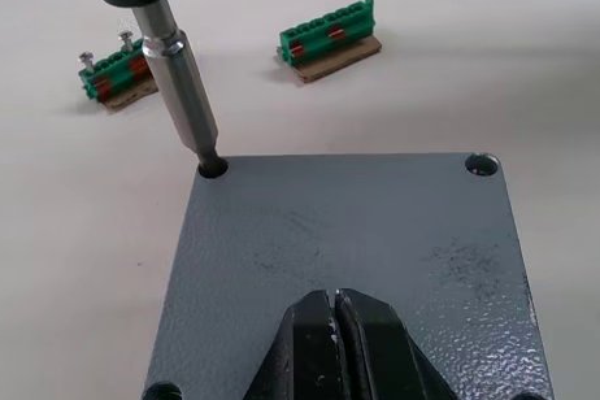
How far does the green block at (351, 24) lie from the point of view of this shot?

23.6 cm

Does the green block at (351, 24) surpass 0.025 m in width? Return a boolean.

false

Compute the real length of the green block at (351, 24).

4.7 cm

